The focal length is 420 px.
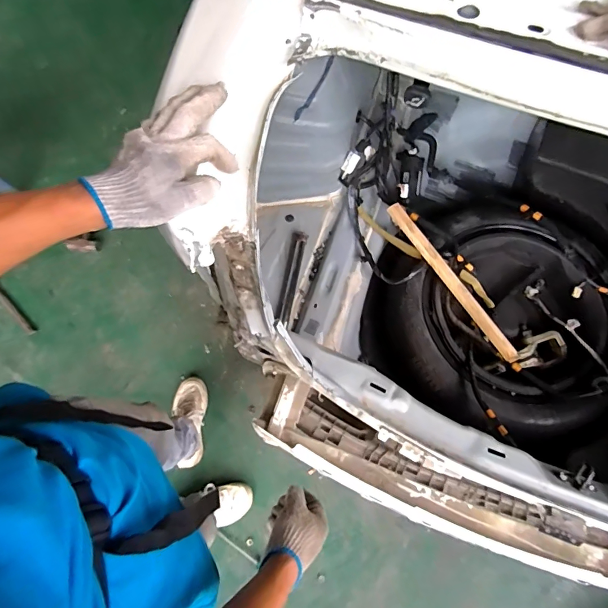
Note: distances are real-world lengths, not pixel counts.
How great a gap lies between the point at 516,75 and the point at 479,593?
1444 mm

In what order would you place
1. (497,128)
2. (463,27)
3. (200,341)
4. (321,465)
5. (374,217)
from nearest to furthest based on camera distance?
(463,27) < (321,465) < (374,217) < (497,128) < (200,341)

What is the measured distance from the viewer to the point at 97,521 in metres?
0.362

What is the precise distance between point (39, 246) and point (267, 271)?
627 millimetres

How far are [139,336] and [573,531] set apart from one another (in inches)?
51.18

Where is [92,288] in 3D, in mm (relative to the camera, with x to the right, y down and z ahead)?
(-769, -57, 1504)

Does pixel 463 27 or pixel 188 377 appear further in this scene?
pixel 188 377

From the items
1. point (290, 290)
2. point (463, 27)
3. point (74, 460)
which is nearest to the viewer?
point (74, 460)

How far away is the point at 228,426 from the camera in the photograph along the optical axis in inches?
52.68

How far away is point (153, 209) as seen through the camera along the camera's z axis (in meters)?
0.411

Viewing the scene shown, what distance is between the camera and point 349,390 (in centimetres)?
67.4

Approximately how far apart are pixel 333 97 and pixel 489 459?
71.9cm

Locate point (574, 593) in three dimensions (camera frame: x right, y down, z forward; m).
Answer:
(0.808, 0.864, 1.245)

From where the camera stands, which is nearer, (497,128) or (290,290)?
(290,290)

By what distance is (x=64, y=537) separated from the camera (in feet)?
0.995

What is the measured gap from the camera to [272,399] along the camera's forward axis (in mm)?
893

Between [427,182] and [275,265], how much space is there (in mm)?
550

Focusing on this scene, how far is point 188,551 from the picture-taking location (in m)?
0.481

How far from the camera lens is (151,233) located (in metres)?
1.477

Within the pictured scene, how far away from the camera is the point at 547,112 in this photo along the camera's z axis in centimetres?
44.0

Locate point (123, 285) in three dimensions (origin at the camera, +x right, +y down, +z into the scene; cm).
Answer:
(-64.7, -6.6, 148.9)

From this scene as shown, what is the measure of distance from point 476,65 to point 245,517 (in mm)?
1258

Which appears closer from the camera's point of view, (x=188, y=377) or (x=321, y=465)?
(x=321, y=465)
